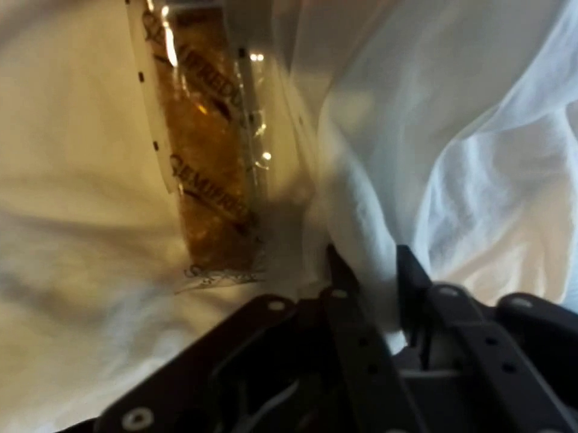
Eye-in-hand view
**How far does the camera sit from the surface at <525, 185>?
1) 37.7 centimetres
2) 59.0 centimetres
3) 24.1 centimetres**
3)

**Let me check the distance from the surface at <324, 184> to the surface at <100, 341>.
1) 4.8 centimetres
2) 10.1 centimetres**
2)

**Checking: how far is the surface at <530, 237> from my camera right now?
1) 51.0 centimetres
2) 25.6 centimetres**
2)

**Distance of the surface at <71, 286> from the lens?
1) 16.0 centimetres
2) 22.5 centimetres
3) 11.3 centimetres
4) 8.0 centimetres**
1)

